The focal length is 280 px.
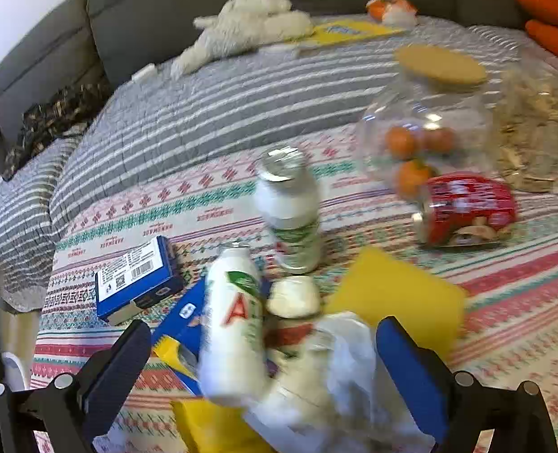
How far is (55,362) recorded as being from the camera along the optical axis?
209mm

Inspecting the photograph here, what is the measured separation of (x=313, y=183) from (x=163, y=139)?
0.276 m

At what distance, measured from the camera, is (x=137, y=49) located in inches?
23.67

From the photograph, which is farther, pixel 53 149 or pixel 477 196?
pixel 53 149

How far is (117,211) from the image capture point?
1.047 ft

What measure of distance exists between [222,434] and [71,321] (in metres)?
0.235

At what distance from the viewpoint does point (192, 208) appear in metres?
0.294

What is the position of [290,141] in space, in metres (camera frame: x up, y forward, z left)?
(0.102, 0.322, -0.014)

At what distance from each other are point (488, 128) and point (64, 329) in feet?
1.599

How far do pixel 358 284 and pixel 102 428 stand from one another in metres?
0.160

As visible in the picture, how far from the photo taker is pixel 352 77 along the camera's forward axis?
0.315 metres

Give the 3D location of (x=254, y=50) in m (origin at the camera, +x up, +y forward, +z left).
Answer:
(0.326, 0.438, 0.040)

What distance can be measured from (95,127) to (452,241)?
1.997 feet

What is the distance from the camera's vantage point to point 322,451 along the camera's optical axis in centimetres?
10.7

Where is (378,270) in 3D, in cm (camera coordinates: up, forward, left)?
(-2.9, 17.6, -6.7)

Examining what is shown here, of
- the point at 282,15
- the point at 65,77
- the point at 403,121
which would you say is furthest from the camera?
the point at 65,77

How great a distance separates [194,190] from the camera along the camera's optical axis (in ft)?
1.006

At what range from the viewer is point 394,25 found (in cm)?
46.6

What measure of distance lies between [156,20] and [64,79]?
0.352m

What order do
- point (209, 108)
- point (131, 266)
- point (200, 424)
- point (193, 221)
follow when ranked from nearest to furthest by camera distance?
point (200, 424) < point (131, 266) < point (193, 221) < point (209, 108)

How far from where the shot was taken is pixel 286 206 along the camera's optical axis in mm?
146

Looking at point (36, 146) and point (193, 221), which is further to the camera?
point (36, 146)

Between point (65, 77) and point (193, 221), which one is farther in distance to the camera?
point (65, 77)
